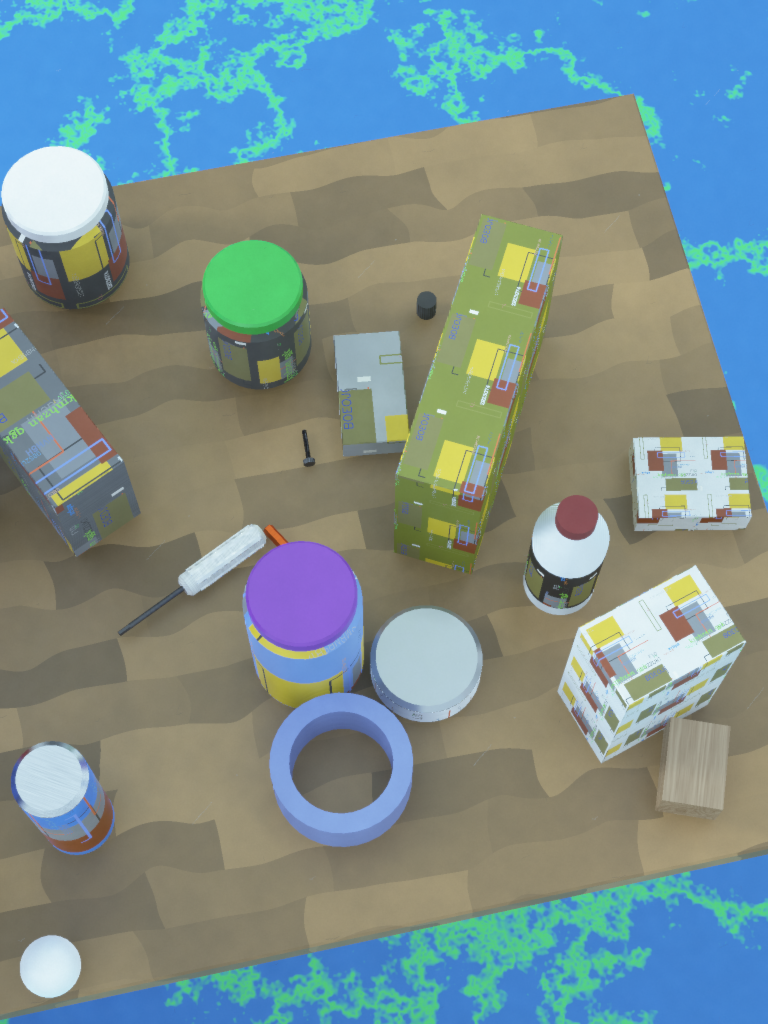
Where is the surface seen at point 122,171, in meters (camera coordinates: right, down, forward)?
(-0.355, -0.462, 2.382)

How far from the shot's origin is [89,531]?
1368 mm

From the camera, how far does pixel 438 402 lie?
1270mm

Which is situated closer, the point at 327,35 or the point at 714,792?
the point at 714,792

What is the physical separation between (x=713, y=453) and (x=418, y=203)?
1.121ft

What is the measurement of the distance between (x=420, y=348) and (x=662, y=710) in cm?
38.2

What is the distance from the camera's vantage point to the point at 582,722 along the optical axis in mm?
1322

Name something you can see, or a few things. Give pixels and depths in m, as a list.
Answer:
- can (426,663): 1.322 m
- jar (256,314): 1.352 m

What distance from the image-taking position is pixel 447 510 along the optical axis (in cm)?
128.1

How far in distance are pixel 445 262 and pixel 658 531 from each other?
29.7 cm

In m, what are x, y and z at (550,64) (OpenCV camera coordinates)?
(0.232, -0.625, 2.450)

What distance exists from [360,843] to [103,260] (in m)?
0.511

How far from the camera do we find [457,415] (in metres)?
1.266

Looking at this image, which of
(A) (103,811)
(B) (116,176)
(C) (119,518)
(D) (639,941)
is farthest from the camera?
(B) (116,176)

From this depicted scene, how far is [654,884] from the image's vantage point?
2.018 metres

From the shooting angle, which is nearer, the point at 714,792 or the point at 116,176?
the point at 714,792

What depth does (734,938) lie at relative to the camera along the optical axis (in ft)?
6.547

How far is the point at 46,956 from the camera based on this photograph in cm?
123.2
